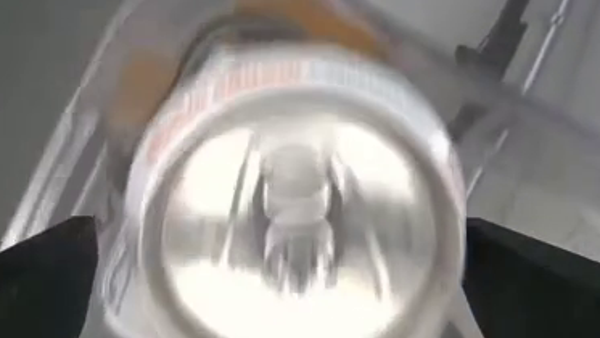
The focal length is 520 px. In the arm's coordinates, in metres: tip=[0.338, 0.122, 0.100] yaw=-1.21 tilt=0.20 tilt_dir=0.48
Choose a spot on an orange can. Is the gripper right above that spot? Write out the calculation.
Orange can: pixel (287, 226)
Going straight down, the gripper lands at: (287, 241)
Gap right in the image ≈ -0.001 m
Gap up in the image ≈ 0.009 m
Image right, in the arm's axes = (cos(yaw), sin(yaw)) = (cos(-1.21), sin(-1.21)) = (0.353, -0.936)
Image up, in the arm's axes = (-sin(yaw), cos(yaw)) = (0.936, 0.353)
Move = gap right × image right + gap up × image up = -0.001 × (0.353, -0.936) + 0.009 × (0.936, 0.353) = (0.008, 0.004) m
Goal = tip + move = (0.338, 0.122) + (0.008, 0.004) = (0.346, 0.126) m
Distance to move = √(0.008² + 0.004²) = 0.009 m
Lined up (within 0.02 m)? 0.009 < 0.02, so yes
